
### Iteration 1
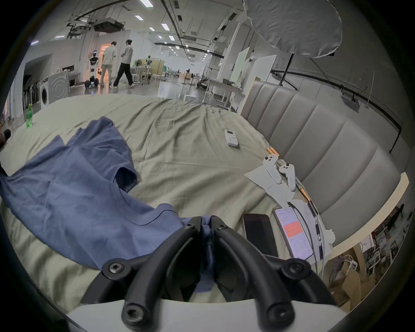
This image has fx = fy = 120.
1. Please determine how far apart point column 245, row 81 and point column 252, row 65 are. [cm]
Estimated: 55.1 centimeters.
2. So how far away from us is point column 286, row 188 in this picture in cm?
36.5 centimeters or so.
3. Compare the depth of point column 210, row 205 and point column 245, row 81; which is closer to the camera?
The nearer one is point column 210, row 205.

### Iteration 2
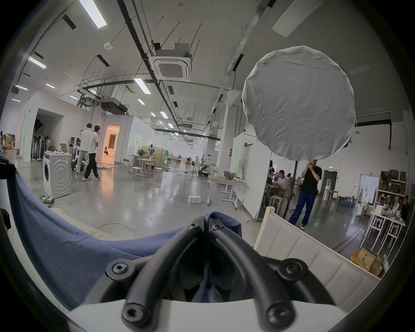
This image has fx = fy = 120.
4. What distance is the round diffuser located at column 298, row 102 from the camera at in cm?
Around 55.9 centimeters.
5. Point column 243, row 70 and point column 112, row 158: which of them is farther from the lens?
Point column 112, row 158 is further away.
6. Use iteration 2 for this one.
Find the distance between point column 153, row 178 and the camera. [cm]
Depth: 490.7 centimeters.
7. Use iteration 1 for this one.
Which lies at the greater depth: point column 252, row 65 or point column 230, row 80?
The farther one is point column 230, row 80.
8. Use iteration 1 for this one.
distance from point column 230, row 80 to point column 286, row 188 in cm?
About 441.9 centimeters apart.
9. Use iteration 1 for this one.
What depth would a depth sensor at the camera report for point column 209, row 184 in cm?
Somewhere near 28.9 centimeters.
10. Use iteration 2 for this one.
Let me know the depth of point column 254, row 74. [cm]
I'd say 61.1 centimeters.
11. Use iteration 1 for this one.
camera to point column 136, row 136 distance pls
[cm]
34.8 centimeters.
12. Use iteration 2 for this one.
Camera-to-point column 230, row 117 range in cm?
The depth is 580.6 centimeters.
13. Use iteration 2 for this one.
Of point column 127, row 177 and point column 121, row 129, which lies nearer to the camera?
Point column 127, row 177 is closer to the camera.
